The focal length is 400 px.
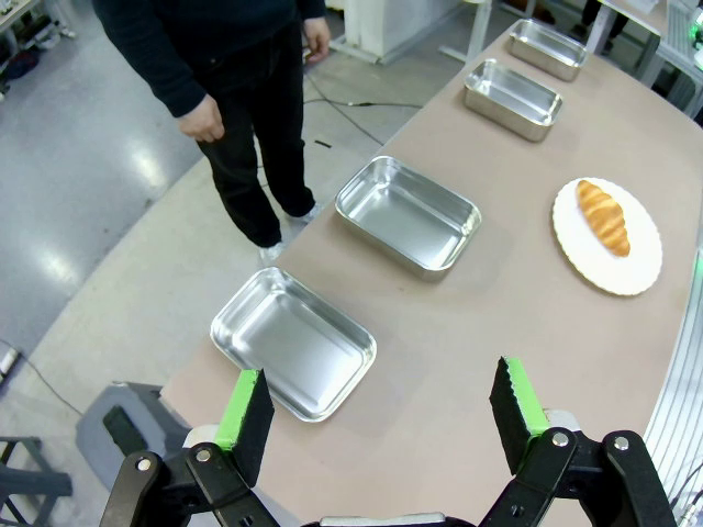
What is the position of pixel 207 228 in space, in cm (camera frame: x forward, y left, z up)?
(168.0, 63.9, 17.9)

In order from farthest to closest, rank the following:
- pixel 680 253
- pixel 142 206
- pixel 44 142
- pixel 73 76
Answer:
pixel 73 76 > pixel 44 142 > pixel 142 206 > pixel 680 253

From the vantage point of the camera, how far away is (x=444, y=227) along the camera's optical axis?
585mm

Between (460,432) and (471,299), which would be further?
(471,299)

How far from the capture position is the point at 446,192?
21.76 inches

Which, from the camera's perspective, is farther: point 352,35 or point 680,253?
point 352,35

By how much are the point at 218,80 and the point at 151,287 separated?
3.629ft

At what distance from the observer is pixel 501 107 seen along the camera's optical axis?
2.097 feet

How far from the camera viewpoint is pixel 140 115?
6.686 feet

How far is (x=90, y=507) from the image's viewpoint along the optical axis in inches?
45.09

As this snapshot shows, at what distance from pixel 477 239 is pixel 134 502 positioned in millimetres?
566

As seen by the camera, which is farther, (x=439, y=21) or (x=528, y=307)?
(x=439, y=21)

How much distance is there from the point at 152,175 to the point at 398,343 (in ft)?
5.891

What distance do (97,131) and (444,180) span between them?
7.628ft

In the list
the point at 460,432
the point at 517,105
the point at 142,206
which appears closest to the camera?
the point at 460,432

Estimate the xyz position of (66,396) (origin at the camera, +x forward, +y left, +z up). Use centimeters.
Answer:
(135.0, 123.2, -55.1)

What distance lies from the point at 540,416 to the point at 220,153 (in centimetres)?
104.6

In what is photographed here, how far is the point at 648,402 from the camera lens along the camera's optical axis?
1.497 feet

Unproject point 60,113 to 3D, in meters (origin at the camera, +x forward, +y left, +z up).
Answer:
(2.149, 2.071, 1.110)

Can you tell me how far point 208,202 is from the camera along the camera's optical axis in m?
1.737

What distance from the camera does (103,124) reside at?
6.688 ft

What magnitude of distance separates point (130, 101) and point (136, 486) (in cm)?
268.1

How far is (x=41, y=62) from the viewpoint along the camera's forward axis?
2588mm
